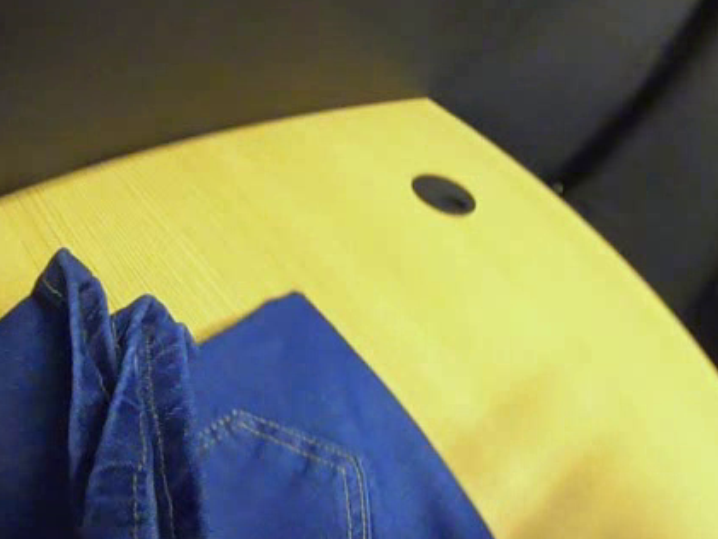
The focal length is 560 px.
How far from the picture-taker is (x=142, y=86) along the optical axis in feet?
0.981

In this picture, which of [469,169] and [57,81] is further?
[469,169]

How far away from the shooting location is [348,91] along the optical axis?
45.7 centimetres

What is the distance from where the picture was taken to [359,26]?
35.5 cm

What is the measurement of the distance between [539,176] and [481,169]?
285 millimetres

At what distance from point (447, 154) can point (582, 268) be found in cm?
16.4

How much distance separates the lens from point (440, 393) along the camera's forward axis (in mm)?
309

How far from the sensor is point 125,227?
0.325m

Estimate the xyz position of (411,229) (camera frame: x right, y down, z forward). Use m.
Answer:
(0.040, -0.035, 0.407)

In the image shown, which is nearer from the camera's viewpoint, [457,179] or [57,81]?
[57,81]

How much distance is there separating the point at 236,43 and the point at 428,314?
0.226 m

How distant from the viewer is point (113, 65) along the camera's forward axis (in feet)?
0.865

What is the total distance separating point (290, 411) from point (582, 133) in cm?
63.3

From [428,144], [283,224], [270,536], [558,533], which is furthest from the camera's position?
[428,144]

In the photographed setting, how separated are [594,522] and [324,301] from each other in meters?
0.228

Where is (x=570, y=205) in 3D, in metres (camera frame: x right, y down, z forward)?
(0.320, -0.126, 0.783)

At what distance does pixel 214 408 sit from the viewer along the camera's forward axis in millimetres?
229

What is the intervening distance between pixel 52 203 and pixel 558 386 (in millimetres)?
362

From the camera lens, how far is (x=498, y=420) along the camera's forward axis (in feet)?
1.013

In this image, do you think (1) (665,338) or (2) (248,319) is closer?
(2) (248,319)

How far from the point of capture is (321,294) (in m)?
0.334

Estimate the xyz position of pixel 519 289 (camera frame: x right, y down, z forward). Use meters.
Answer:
(0.120, 0.010, 0.401)

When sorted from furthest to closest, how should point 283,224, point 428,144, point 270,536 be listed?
1. point 428,144
2. point 283,224
3. point 270,536
